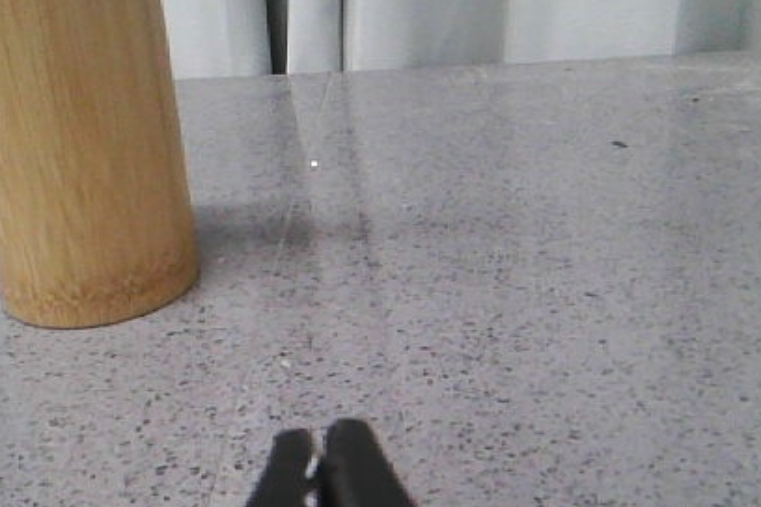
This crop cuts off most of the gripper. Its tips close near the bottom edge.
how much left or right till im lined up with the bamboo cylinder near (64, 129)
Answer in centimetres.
8.8 left

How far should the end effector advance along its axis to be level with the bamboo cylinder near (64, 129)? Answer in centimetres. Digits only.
20.0

